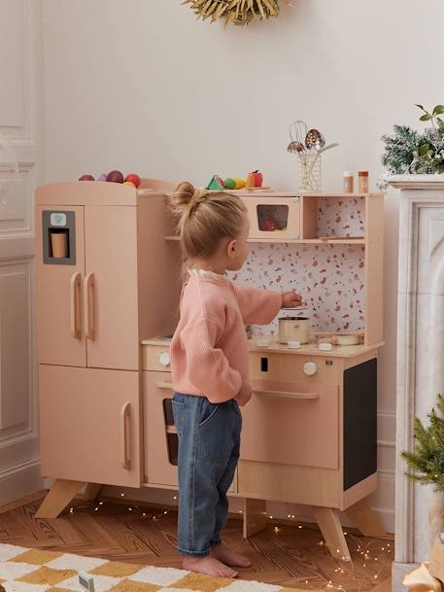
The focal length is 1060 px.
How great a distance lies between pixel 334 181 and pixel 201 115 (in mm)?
597

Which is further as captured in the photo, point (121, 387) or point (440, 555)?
point (121, 387)

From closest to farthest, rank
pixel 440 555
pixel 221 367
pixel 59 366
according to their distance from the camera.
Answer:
pixel 440 555
pixel 221 367
pixel 59 366

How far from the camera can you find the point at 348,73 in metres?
3.76

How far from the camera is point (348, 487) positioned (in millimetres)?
3527

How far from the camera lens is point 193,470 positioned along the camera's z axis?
3.33 m

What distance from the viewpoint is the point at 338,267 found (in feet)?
12.6

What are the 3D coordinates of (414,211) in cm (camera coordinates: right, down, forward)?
(56, -25, 307)

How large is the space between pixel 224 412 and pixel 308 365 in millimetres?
342

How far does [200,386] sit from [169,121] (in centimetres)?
126

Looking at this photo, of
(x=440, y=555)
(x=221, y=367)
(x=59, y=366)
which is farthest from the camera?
(x=59, y=366)

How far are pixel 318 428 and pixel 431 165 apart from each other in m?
0.98

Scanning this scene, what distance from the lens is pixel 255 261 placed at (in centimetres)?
398

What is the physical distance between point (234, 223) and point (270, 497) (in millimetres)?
958

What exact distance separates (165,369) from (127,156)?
94 cm

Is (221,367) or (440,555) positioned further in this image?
(221,367)

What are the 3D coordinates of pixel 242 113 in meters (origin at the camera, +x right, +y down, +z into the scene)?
(0.08, -0.69, 3.96)

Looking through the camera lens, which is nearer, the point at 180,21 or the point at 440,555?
the point at 440,555

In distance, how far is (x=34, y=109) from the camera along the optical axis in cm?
427

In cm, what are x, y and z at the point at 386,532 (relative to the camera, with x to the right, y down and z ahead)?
(59, 85, 380)

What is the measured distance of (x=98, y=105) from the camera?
4.22 metres

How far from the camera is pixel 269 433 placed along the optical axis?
11.8ft

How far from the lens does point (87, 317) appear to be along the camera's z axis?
3.82 metres
